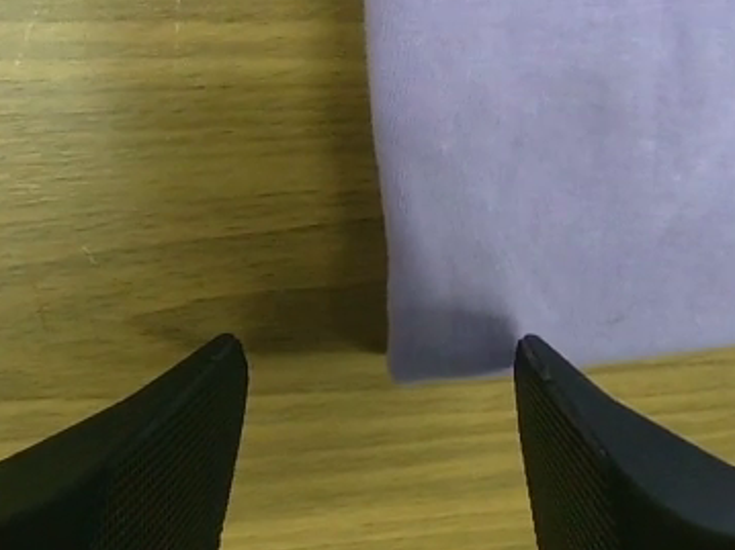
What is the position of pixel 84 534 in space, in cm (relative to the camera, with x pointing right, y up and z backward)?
(-2.8, -2.5, -8.0)

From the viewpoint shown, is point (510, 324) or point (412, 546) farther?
point (412, 546)

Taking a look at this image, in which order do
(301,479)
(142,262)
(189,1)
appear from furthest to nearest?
(301,479), (142,262), (189,1)

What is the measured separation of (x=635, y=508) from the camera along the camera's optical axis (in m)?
0.07

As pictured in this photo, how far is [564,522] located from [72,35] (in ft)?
0.33

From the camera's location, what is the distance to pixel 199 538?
12.0 centimetres

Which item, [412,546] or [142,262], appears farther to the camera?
[412,546]

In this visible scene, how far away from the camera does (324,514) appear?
0.19 meters

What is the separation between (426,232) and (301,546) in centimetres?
9.1

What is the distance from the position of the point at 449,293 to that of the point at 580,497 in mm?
61

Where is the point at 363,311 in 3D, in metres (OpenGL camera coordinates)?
(-0.001, -0.007, -0.158)

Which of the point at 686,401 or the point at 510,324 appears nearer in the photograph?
the point at 510,324

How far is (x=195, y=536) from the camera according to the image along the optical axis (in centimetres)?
11.8

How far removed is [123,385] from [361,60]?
0.08 m

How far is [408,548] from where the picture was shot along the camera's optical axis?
0.20 metres

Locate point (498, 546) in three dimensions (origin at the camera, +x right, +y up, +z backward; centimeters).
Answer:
(3.3, -6.8, -20.0)

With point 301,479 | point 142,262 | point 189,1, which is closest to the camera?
point 189,1

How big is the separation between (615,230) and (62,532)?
0.11 metres

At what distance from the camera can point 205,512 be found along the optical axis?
0.404 ft

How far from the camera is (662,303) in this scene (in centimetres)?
15.4

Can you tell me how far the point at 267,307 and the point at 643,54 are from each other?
0.08 metres

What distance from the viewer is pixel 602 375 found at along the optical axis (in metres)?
0.17

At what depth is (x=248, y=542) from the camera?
189 millimetres
